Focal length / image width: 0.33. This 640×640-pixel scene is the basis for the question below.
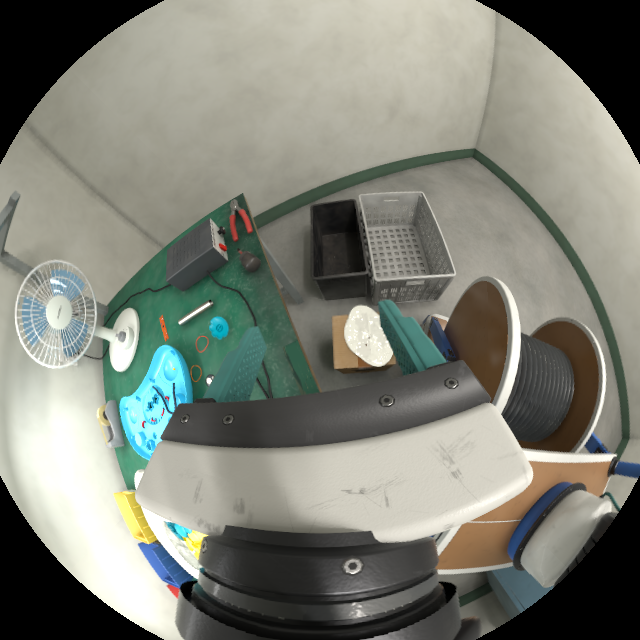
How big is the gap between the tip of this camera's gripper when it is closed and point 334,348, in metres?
0.627

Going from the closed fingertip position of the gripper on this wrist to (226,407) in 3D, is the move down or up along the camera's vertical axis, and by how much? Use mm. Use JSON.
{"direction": "down", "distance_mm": 27}

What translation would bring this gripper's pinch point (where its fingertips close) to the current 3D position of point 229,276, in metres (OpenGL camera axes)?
(-0.204, 0.102, -0.295)

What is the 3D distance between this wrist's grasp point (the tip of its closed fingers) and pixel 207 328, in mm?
360

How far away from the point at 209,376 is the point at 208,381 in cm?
1.1

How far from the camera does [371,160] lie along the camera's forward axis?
127.2 cm

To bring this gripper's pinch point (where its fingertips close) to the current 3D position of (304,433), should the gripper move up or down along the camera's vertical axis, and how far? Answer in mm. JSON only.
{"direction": "down", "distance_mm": 26}

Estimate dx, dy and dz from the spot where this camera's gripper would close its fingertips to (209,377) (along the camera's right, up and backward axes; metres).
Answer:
(-0.220, -0.111, -0.226)

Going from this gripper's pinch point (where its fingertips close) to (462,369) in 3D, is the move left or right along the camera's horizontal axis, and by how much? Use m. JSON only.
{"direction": "right", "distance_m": 0.046}

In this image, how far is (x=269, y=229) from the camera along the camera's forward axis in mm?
1470

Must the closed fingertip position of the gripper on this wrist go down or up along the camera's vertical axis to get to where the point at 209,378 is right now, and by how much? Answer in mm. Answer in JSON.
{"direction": "down", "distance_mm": 111}

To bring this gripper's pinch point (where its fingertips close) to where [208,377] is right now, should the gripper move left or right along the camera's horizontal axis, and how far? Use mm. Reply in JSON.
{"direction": "left", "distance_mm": 223}

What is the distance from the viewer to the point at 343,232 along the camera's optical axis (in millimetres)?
1316

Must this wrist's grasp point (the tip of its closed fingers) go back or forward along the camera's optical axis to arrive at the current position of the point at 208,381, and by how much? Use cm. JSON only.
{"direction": "forward", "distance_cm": 22.0}

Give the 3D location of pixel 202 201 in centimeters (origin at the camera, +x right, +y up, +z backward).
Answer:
(-74.9, 75.5, -107.8)

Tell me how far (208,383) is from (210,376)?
0.59 inches

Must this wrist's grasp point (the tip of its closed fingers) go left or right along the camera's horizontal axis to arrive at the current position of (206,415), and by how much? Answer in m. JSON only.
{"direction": "left", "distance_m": 0.040}

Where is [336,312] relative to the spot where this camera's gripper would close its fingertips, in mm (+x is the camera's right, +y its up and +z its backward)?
(91, 45, -1017)

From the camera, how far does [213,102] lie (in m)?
0.564
